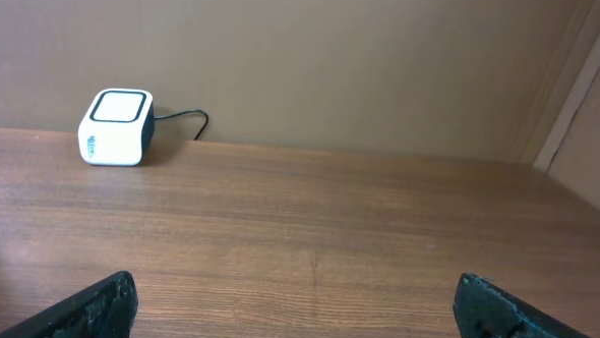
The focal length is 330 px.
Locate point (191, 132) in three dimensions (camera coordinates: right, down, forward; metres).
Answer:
(-0.208, -0.069, 0.630)

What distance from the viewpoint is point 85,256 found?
33.4 centimetres

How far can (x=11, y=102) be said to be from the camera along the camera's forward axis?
0.587 m

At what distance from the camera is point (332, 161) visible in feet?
1.970

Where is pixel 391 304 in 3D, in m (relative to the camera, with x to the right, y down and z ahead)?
(0.088, 0.132, 0.322)

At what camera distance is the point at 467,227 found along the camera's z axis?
0.458 m

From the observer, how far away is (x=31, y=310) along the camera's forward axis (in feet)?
0.900

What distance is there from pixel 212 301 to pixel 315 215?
0.607 feet

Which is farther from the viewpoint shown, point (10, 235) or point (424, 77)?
point (424, 77)

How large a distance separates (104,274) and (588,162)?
2.484 ft

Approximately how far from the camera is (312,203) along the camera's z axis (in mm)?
470

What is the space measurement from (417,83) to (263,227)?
0.401 metres

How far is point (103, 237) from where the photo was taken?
0.361m

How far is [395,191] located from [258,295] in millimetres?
295

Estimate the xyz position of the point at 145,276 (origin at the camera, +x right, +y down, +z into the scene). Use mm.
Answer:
(-151, 105, 320)

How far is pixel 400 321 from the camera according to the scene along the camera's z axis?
12.04 inches

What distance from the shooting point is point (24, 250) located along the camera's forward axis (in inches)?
13.07

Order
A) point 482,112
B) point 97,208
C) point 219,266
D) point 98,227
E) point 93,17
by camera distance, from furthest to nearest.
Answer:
point 482,112
point 93,17
point 97,208
point 98,227
point 219,266

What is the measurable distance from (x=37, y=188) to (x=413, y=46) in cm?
61.8

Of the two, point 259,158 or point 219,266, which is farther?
point 259,158

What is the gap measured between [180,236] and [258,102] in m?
0.314

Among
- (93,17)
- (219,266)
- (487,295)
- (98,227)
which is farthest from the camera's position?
(93,17)

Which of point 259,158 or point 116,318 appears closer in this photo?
point 116,318
